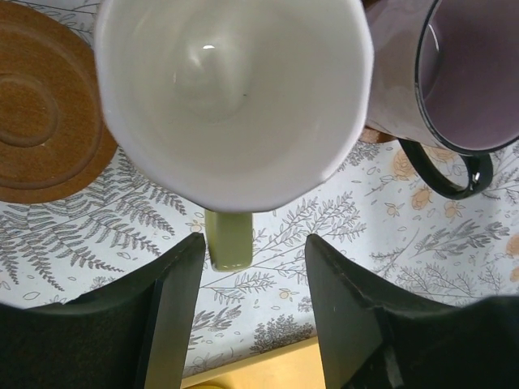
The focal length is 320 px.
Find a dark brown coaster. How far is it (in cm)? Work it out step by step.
Pixel: (58, 145)
Opposite edges: (58, 23), (58, 198)
Size in pixels = 198 - 23 = 175 px
Real size ≈ 10.0 cm
Depth = focal length * real size / size in pixels = 320 * 10.0 / 175 = 18.3 cm
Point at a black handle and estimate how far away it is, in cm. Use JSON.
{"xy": [480, 169], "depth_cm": 17.0}
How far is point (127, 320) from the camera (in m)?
0.07
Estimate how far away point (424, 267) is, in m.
0.30
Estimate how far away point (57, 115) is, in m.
0.18
